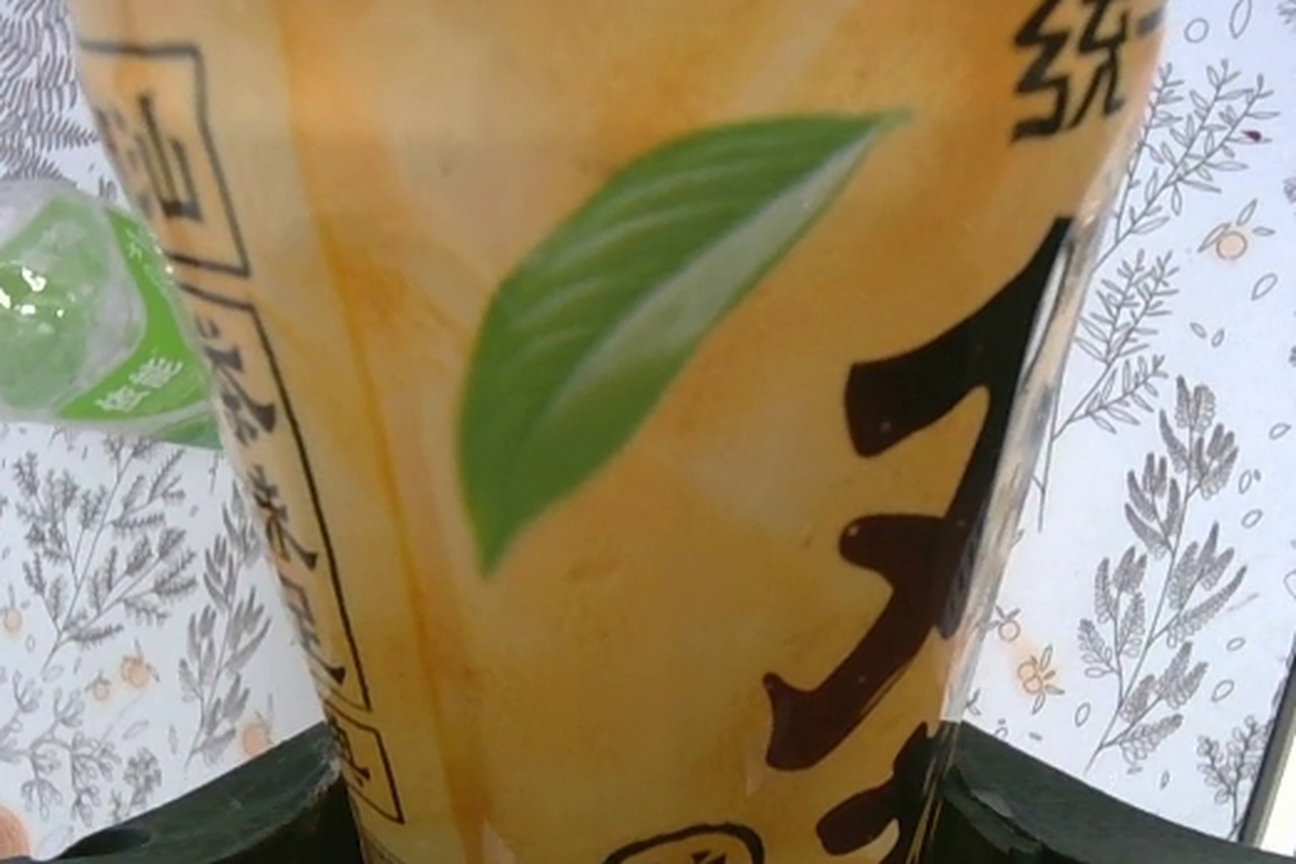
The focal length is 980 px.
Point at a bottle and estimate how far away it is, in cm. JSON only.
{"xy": [38, 296], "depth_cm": 24.5}
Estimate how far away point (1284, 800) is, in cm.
26.3
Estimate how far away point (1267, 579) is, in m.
0.27
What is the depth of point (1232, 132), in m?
0.27
